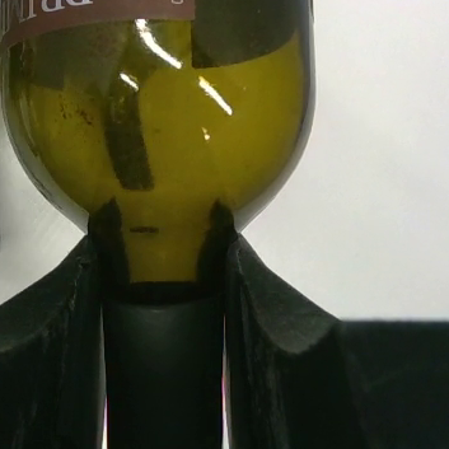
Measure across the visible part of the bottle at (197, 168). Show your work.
Real size ≈ 6.3 cm
Endpoints: (26, 168), (291, 168)
Size in the image = 291 − 26 = 265 px
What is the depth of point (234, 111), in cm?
10.4
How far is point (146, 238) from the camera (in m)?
0.111
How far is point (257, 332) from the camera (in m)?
0.076
